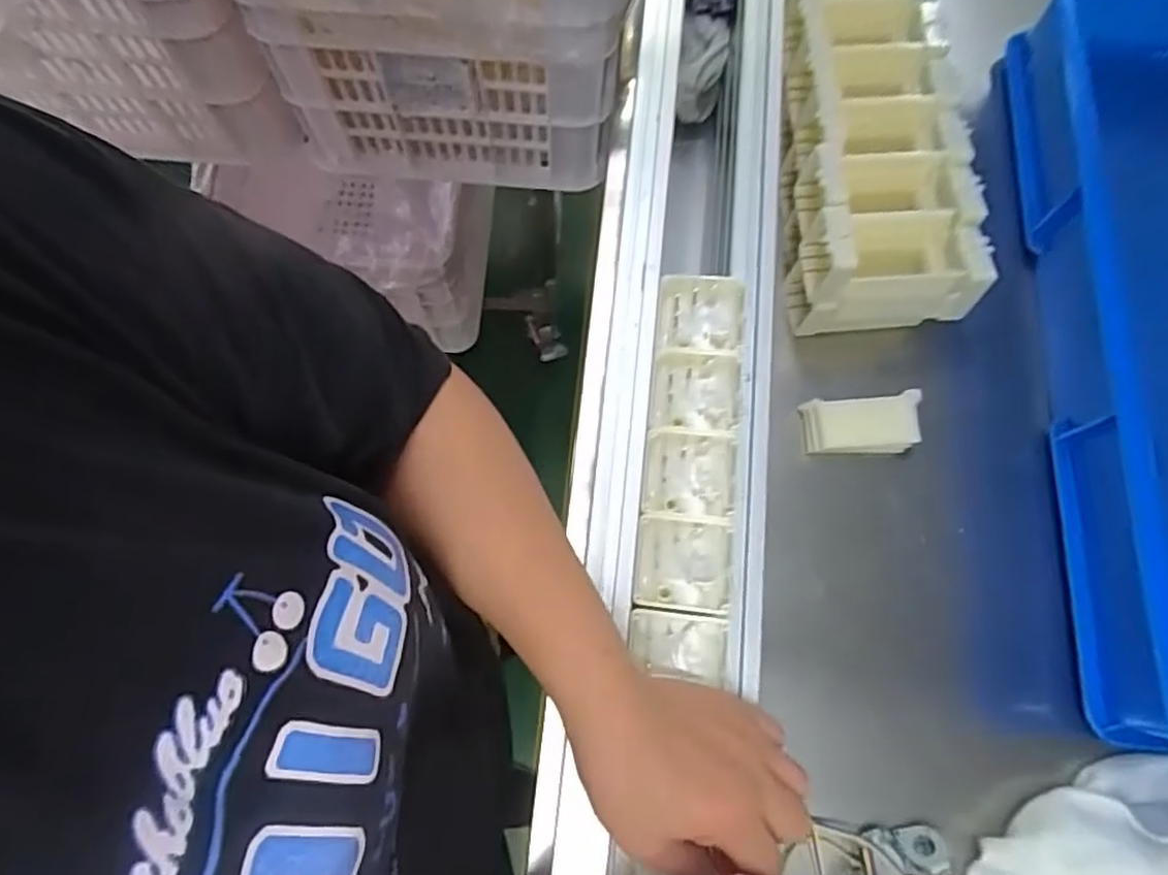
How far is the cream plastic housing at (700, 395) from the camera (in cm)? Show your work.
Opposite edges: (651, 390), (740, 390)
True span: about 5.3 cm
Span in pixels = 740 - 651 = 89 px
Focal length: about 690 px
Distance from the camera = focal length * true span / span in pixels = 690 * 5.3 / 89 = 41.1 cm
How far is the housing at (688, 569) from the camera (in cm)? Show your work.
Opposite edges: (635, 565), (730, 565)
True span: about 5.3 cm
Span in pixels = 730 - 635 = 95 px
Distance from the camera = focal length * true span / span in pixels = 690 * 5.3 / 95 = 38.5 cm
